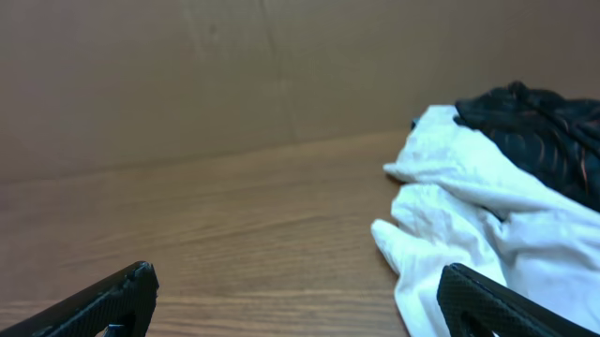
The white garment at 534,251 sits 8.7 inches from the gripper's fingertips.
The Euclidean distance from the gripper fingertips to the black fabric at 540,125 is 17.1 inches.
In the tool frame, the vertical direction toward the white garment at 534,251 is down.
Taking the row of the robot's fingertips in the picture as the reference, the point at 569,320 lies below it.
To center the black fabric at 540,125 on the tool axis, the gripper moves 12.1 inches to the right and 1.6 inches down.
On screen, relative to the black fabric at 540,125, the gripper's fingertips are lower.
